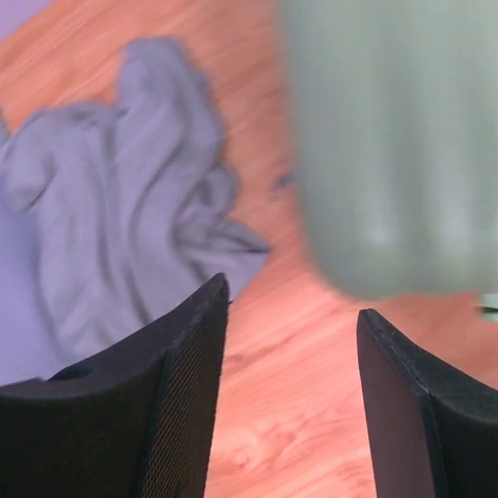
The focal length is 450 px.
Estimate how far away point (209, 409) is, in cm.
11.5
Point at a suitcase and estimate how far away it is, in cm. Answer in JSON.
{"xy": [470, 135], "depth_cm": 17.5}
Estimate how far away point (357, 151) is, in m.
0.184
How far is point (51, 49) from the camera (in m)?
0.498
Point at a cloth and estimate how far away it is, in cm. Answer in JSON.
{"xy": [117, 218], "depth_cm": 40.9}
